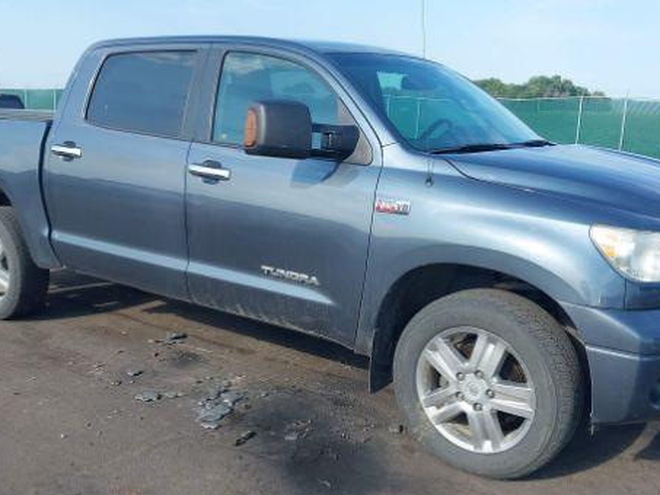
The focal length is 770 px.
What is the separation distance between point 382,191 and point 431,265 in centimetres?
42

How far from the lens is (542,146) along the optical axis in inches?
174

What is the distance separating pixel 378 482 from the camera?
3388 mm

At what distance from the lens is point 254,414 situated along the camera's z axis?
13.3 ft

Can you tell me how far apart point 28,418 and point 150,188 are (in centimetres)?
142

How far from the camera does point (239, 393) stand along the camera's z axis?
4307 millimetres

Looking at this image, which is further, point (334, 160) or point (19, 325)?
point (19, 325)

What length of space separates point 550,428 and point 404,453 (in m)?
0.77

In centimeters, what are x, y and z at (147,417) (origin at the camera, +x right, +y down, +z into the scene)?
(-95, 88, 400)

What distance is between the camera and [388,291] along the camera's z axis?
3.64 metres

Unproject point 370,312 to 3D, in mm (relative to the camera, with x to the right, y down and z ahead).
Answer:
(199, 316, 3727)

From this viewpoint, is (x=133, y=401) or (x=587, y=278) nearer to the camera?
(x=587, y=278)

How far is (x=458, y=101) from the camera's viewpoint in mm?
4492

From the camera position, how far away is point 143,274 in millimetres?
4695

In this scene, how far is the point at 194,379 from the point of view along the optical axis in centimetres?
452

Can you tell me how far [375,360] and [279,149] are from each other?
113 cm

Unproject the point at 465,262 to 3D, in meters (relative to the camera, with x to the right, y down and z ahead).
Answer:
(0.60, 0.07, 3.36)

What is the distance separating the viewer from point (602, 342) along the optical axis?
3.06 metres

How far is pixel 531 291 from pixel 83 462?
2.20 meters

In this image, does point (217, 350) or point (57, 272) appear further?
point (57, 272)

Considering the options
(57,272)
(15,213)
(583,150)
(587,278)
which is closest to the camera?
(587,278)

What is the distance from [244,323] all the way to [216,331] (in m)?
0.22

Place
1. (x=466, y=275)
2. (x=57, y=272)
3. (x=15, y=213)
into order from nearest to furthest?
1. (x=466, y=275)
2. (x=15, y=213)
3. (x=57, y=272)
